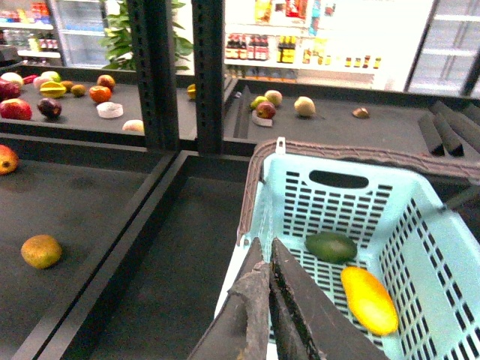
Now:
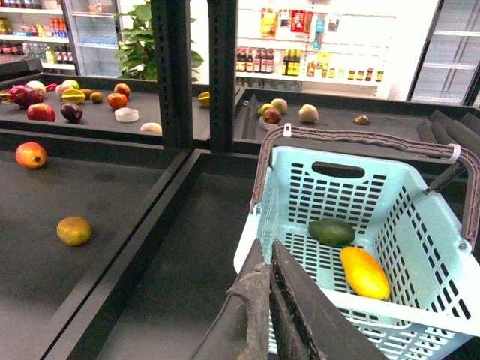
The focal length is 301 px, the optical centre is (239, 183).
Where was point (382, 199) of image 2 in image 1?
[388, 212]
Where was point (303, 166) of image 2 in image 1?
[299, 174]
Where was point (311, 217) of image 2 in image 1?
[308, 230]
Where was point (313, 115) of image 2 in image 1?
[309, 109]
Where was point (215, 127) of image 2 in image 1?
[202, 126]
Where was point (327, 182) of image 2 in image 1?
[326, 193]
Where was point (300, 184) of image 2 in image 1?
[296, 195]
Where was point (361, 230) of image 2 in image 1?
[363, 244]
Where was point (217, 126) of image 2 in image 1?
[204, 125]
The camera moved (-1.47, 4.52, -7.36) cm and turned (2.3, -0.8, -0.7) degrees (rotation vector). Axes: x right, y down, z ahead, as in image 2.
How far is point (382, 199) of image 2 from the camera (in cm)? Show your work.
Same point in image 1: (388, 212)
Lens distortion: small
Corrected for the turn = (388, 212) rotated by (-2.3, 0.8, 0.7) degrees = (394, 226)
Disparity in y = 226 - 199 = 27 px
Pixels from centre = 226 - 183 = 43 px
Depth = (focal length · move down - pixels from centre · move ahead) / disparity = (301 · 4.52 - 43 · (-7.36)) / 27 = (1360.52 - (-316.48)) / 27 = 1677 / 27 = 62.1 cm
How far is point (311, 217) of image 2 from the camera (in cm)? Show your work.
Same point in image 1: (308, 230)
Lens distortion: small
Corrected for the turn = (308, 230) rotated by (-2.3, 0.8, 0.7) degrees = (312, 244)
Disparity in y = 244 - 217 = 27 px
Pixels from centre = 244 - 183 = 61 px
Depth = (focal length · move down - pixels from centre · move ahead) / disparity = (301 · 4.52 - 61 · (-7.36)) / 27 = (1360.52 - (-448.96)) / 27 = 1809.48 / 27 = 67.0 cm
